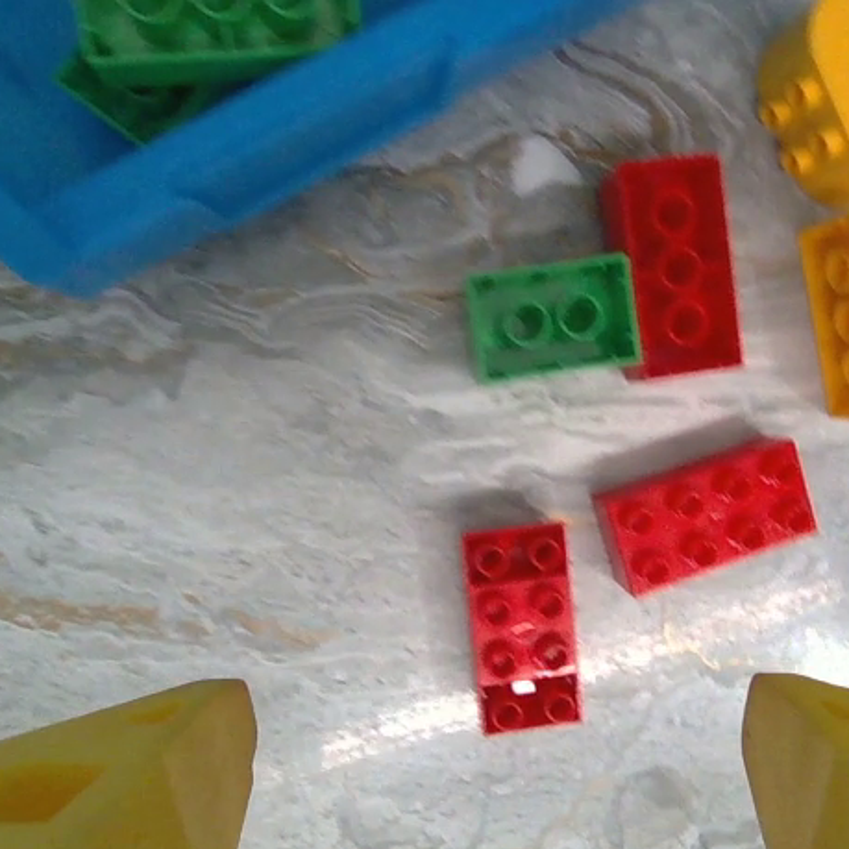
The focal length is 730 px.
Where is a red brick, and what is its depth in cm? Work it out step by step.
Location: (676, 265)
Edge pixels: (657, 157), (684, 372)
Size in pixels = √((684 − 657)² + (372 − 157)²) = 217 px
Actual size ≈ 6.3 cm
Distance = focal length × actual size ÷ size in pixels = 730 × 6.3 ÷ 217 = 21.2 cm
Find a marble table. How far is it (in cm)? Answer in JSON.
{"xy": [163, 518], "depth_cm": 22.3}
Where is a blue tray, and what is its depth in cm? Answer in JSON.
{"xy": [163, 165], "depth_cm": 16.4}
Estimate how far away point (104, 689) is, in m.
0.23
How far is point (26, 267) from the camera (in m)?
0.16
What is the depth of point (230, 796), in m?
0.09
